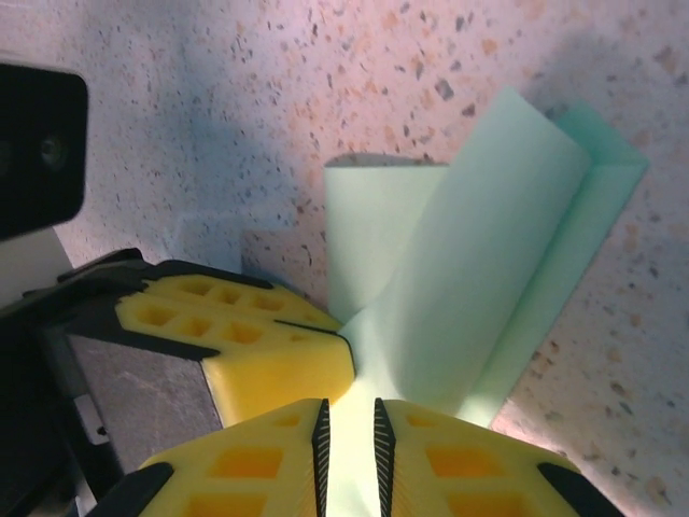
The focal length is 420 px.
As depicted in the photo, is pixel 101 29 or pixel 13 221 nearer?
pixel 13 221

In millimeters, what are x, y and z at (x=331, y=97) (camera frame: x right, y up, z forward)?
(-4, 45, 114)

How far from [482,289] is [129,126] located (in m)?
0.201

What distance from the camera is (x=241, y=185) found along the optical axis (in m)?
0.153

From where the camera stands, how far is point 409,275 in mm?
105

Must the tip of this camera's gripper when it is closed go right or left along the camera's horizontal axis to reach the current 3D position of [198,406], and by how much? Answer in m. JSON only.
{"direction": "left", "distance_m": 0.035}

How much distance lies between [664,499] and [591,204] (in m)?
0.056

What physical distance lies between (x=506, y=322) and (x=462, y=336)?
0.036 feet

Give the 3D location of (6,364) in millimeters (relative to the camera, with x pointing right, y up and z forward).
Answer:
(-80, -24, 98)

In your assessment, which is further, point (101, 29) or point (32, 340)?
point (101, 29)

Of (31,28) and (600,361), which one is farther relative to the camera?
(31,28)

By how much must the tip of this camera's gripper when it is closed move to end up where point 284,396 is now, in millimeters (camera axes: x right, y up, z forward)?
(-16, 2, 10)

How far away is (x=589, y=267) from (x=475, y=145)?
0.032 meters

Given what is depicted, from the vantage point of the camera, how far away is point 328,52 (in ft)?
0.362

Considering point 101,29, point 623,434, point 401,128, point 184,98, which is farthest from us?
point 101,29

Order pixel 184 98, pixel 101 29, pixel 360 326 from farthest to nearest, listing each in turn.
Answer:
1. pixel 101 29
2. pixel 184 98
3. pixel 360 326

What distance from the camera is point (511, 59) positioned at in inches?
3.12

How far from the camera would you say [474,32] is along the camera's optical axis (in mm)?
83

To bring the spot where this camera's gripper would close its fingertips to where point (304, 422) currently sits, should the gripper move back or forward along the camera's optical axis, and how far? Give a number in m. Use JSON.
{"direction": "back", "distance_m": 0.017}

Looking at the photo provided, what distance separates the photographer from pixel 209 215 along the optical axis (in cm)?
17.5

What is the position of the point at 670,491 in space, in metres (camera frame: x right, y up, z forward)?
(0.059, -0.041, 0.076)

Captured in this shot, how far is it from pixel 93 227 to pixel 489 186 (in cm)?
30.1

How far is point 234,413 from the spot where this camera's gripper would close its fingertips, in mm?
27

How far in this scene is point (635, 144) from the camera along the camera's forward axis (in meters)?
0.069

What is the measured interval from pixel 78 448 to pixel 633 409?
0.438 ft

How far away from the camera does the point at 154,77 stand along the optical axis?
7.22 inches

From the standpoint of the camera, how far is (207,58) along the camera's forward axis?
5.98 inches
